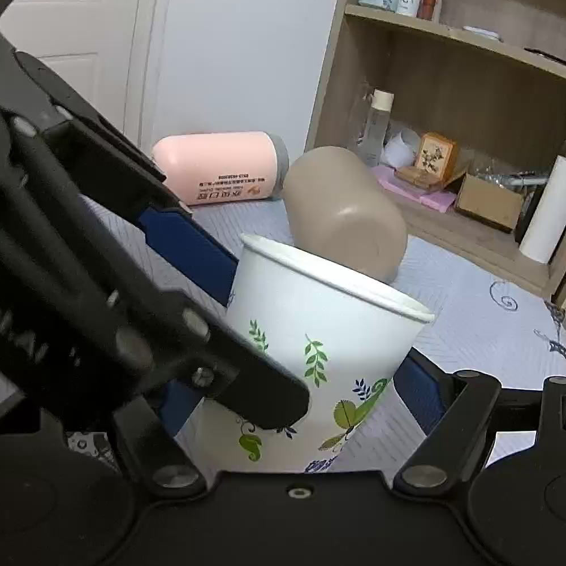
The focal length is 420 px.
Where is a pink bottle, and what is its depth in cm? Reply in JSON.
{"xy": [204, 167], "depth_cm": 32.8}
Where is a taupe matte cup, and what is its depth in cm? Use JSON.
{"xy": [342, 218], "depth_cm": 25.5}
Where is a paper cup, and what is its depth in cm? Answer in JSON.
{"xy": [342, 331], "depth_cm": 10.4}
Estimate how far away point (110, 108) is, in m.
1.255
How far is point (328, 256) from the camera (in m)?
0.264
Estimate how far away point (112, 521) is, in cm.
4.4
